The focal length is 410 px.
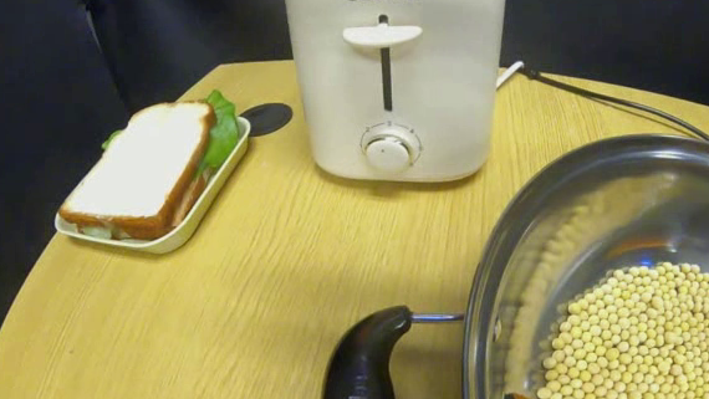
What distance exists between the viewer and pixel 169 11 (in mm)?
466

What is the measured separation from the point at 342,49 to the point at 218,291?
6.29 inches

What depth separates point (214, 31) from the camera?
1.609 feet

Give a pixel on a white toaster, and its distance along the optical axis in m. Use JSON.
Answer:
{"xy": [393, 64], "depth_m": 0.190}

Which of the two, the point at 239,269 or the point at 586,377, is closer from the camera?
the point at 586,377

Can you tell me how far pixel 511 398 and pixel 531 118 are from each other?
268 mm

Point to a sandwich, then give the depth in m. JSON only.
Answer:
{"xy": [152, 177], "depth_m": 0.242}

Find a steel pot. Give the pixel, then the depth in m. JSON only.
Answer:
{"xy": [628, 195], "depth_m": 0.165}

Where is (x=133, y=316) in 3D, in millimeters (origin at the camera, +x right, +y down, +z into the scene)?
(-136, 72, 203)

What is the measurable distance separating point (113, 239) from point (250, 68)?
0.983 ft

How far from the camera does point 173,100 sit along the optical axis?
561mm

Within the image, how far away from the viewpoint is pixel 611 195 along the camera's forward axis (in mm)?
163

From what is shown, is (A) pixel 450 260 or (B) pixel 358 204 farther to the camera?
(B) pixel 358 204

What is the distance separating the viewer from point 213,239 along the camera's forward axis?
9.48 inches

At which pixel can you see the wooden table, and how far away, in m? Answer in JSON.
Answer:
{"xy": [169, 344], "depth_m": 0.187}

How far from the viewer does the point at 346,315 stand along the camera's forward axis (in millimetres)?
190

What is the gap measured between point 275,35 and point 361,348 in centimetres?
49.4

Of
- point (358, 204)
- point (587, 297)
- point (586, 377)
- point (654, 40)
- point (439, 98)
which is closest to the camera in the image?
point (586, 377)

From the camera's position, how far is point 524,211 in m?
0.141

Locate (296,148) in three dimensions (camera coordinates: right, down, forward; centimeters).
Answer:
(-4.5, -4.5, 30.4)

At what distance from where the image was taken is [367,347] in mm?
117
